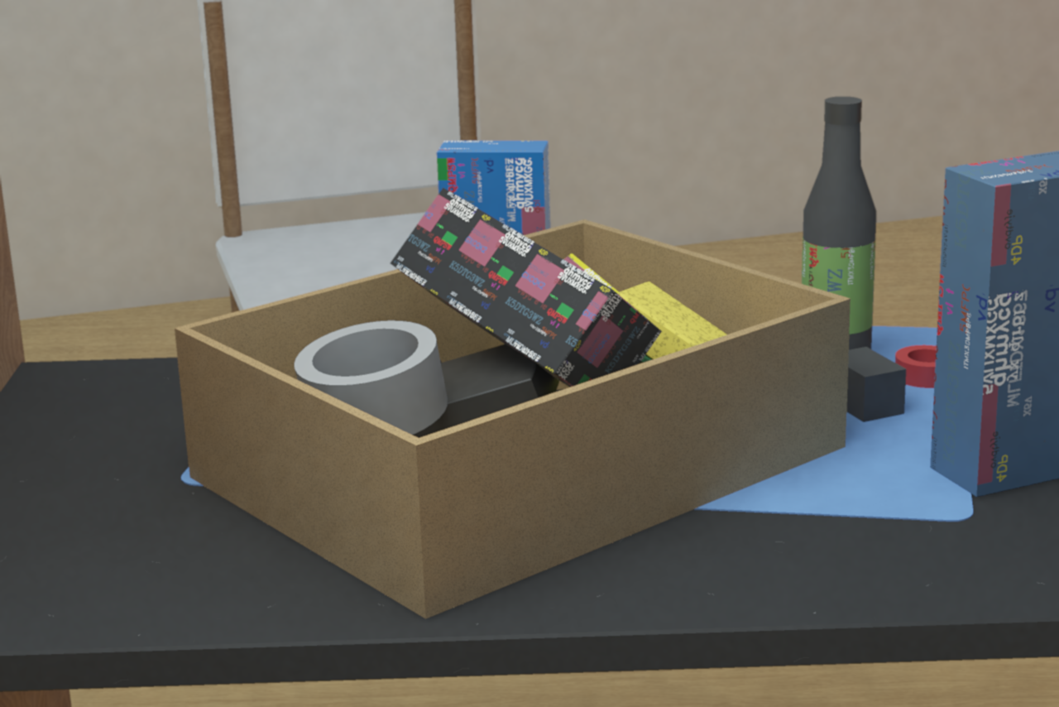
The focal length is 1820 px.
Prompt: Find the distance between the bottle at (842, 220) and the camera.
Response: 148 centimeters

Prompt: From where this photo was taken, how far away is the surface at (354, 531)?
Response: 120 centimeters

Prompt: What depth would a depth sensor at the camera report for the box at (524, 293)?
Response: 130 centimeters

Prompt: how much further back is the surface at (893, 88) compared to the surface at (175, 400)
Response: 275 centimeters

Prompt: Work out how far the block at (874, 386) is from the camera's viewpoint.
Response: 143 centimeters

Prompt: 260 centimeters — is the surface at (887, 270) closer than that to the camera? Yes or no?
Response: no

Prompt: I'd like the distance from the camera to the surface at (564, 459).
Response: 120 centimeters

